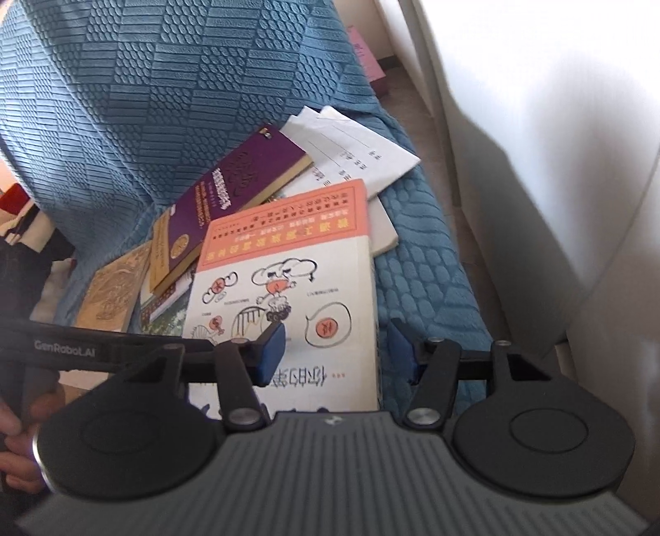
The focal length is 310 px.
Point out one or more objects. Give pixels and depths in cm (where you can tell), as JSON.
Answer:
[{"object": "blue textured cloth", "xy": [165, 83], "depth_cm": 29.7}, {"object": "white wall", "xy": [557, 165]}]

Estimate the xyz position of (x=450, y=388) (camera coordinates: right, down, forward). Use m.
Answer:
(0.029, 0.031, 0.067)

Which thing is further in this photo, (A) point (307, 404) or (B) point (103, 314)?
(B) point (103, 314)

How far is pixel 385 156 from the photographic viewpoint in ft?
0.748

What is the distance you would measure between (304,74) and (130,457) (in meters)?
0.396

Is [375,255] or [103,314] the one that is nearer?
[375,255]

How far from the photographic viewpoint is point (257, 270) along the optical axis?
197mm

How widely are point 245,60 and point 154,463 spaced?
39.9 centimetres

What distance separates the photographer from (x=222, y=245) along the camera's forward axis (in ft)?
0.748

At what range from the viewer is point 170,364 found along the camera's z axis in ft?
0.237

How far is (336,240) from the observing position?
0.608 feet

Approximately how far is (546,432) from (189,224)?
323 millimetres

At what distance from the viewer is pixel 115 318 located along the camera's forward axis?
282 mm

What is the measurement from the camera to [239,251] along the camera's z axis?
216mm

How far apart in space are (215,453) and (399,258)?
0.151m

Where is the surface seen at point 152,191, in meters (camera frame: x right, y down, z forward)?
(-0.263, -0.102, 0.379)

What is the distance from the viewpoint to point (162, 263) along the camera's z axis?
0.928ft

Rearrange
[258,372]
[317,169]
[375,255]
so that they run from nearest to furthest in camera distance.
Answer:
1. [258,372]
2. [375,255]
3. [317,169]
